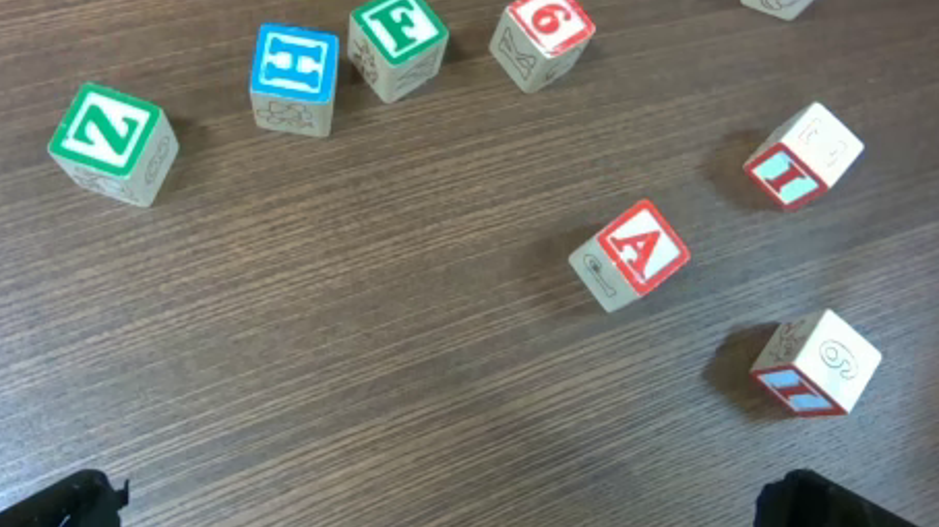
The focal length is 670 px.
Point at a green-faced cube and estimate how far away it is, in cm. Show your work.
Position in the image: (398, 32)
Edge pixels: (370, 2), (423, 81)
Size in pixels = sqrt((423 - 370)^2 + (81 - 2)^2) = 95 px
Physical size ≈ 3.8 cm
Distance = focal length * physical size / size in pixels = 670 * 3.8 / 95 = 26.8 cm
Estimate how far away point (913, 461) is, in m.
0.287
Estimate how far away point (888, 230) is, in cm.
31.8
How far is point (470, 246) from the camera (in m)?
0.280
